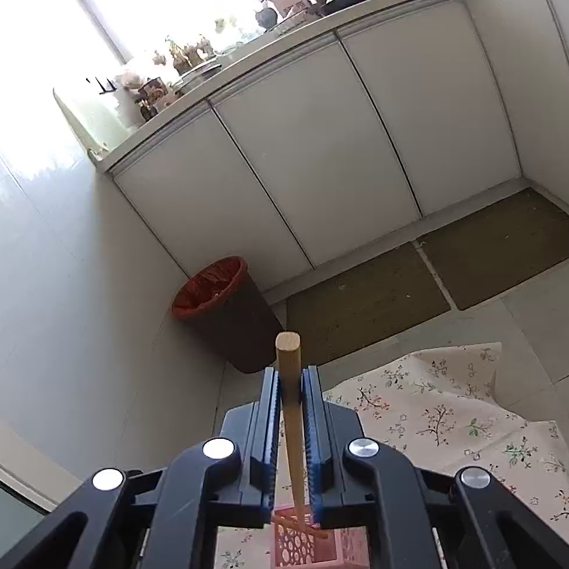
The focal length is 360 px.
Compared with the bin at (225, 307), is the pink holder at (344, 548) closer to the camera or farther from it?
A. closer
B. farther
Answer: A.
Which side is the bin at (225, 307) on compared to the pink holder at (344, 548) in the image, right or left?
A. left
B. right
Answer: A.
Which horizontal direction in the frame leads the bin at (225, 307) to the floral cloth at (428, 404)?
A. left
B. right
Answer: B.
